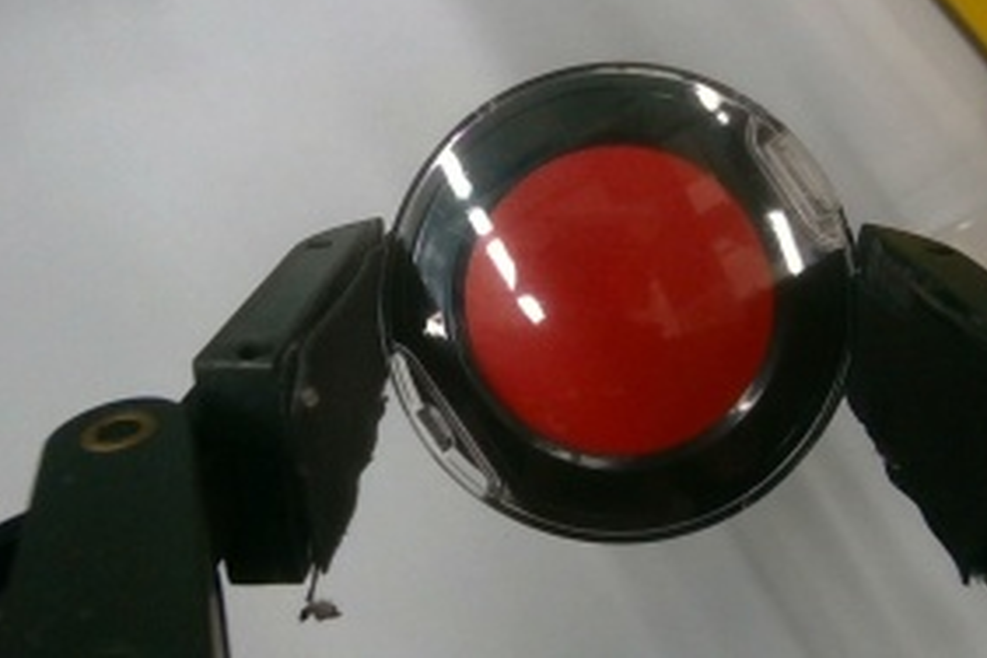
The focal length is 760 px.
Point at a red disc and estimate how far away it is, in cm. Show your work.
Location: (614, 295)
Edge pixels: (510, 193), (727, 411)
Apparent size = √((727 − 510)² + (411 − 193)²) = 308 px
Actual size ≈ 3.3 cm
Distance from the camera = focal length × actual size / apparent size = 760 × 3.3 / 308 = 8.1 cm
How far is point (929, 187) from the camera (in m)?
0.227
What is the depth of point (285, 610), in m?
0.190
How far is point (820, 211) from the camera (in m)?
0.084
